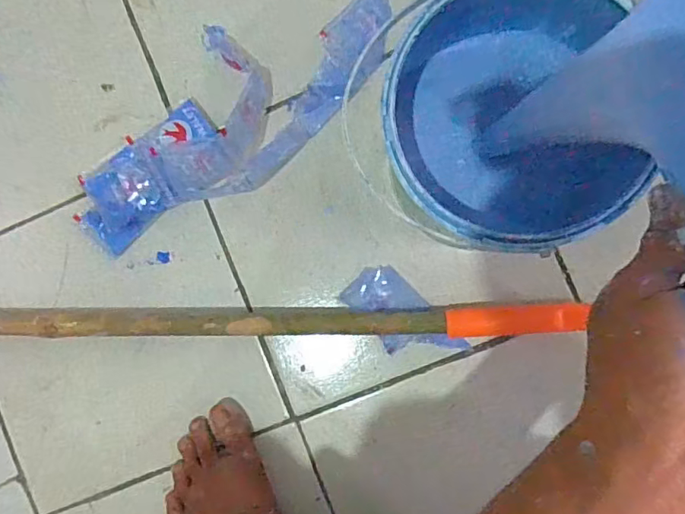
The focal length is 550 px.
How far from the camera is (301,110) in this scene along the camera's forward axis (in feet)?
1.813

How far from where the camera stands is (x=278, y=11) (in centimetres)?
57.0

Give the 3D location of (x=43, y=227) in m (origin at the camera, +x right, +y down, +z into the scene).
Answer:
(-0.318, -0.031, 0.572)

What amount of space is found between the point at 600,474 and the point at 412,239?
1.086ft

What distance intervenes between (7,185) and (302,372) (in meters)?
0.378

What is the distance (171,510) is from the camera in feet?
1.769

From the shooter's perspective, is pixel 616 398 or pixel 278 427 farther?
pixel 278 427

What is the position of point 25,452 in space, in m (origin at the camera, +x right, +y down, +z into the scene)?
(-0.336, 0.207, 0.568)

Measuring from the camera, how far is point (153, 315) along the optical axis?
0.547 metres

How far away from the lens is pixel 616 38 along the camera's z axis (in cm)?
32.4

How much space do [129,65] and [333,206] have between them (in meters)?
0.265

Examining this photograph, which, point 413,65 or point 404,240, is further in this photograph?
point 404,240

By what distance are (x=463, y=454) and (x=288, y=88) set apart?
0.404 m

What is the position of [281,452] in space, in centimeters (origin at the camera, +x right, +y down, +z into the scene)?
(-6.1, 19.5, 54.4)

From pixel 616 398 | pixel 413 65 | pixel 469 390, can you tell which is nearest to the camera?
pixel 616 398

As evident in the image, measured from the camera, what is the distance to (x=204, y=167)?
1.712 feet

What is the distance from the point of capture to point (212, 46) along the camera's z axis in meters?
0.565

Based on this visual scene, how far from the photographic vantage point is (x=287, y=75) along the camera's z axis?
560mm

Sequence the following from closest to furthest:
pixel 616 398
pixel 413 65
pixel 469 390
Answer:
1. pixel 616 398
2. pixel 413 65
3. pixel 469 390

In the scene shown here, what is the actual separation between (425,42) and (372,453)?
38.4 centimetres

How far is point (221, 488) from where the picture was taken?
0.532m

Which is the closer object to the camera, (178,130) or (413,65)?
(413,65)

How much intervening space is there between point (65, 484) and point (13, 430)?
0.080 m
